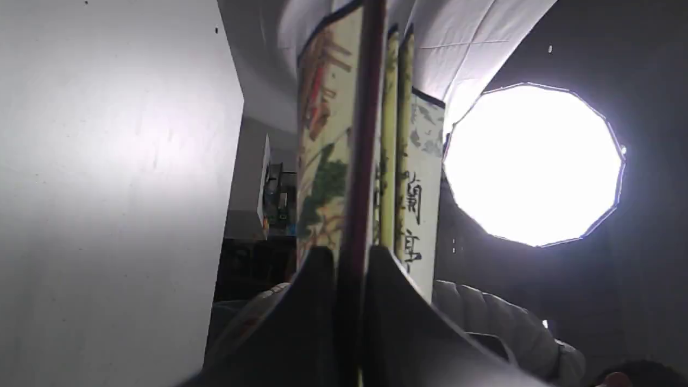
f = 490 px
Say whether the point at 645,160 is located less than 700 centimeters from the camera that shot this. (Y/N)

Y

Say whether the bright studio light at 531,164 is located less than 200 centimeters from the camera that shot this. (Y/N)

N

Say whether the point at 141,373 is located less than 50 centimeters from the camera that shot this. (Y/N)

Y

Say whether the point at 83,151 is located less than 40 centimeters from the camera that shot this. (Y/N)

Y

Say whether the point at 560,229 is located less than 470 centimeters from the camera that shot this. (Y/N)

Y

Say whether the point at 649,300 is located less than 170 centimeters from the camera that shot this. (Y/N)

N

